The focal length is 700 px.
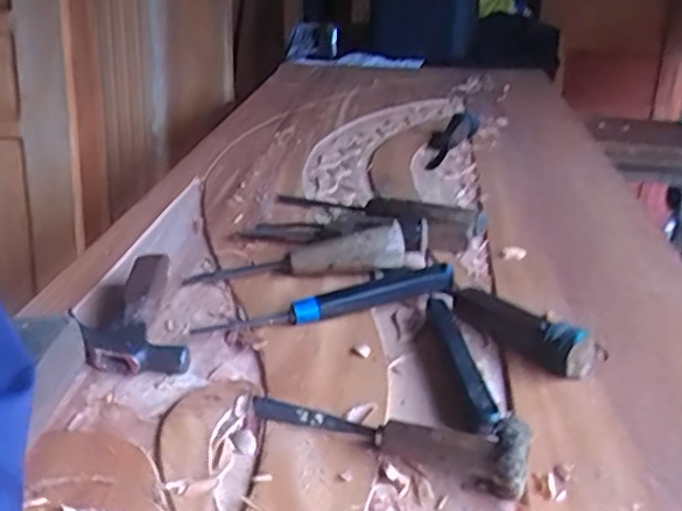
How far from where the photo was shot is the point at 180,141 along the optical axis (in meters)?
1.553

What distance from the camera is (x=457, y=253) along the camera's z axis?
0.702m

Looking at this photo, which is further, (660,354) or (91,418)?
(660,354)

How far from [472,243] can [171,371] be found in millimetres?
347

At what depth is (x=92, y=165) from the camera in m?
1.561

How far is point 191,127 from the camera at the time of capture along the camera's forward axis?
151.1cm

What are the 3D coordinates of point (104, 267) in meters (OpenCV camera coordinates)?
(-0.235, 0.012, 0.681)

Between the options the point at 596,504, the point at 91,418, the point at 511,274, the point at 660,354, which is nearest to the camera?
the point at 596,504

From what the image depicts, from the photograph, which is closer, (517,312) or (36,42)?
(517,312)

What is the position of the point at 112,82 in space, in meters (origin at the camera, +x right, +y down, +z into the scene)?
(-0.514, -0.391, 1.546)

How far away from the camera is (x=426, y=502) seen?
16.19 inches

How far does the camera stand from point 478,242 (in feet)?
2.359

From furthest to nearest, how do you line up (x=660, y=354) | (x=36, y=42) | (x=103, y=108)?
(x=103, y=108) → (x=36, y=42) → (x=660, y=354)

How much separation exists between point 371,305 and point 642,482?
24.8 centimetres

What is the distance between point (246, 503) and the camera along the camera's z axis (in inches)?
15.78

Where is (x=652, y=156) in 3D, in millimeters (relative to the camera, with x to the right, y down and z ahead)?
(494, -158, 1151)

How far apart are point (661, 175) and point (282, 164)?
2.155 feet

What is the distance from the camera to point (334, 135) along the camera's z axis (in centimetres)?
110.2

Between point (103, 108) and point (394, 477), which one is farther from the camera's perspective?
point (103, 108)

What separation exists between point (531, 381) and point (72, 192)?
124.1 cm

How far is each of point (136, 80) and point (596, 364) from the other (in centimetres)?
128.6

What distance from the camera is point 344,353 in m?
0.545

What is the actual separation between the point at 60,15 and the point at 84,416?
118.0 centimetres
